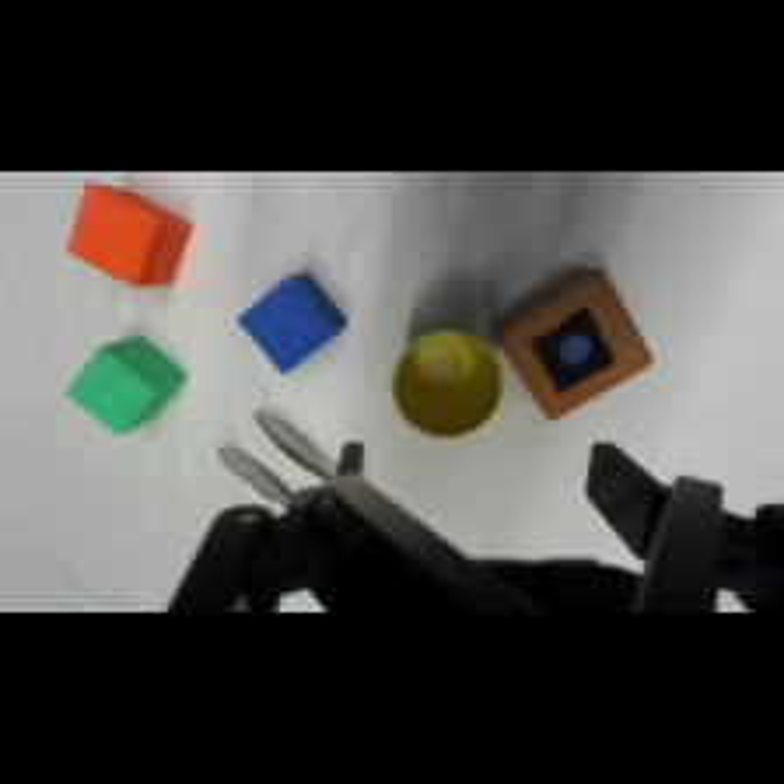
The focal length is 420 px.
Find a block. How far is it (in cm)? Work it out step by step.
Location: (124, 236)
Opposite edges: (114, 275), (142, 199)
Span in the image = √((142 − 114)² + (275 − 199)²) = 81 px
True span ≈ 6.0 cm
Depth = focal length × true span ÷ span in the image = 420 × 6.0 ÷ 81 = 31.1 cm
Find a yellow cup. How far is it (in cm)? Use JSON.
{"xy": [446, 386], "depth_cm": 37.4}
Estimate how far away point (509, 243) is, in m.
0.34
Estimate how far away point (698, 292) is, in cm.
34.1
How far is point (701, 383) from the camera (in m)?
0.36
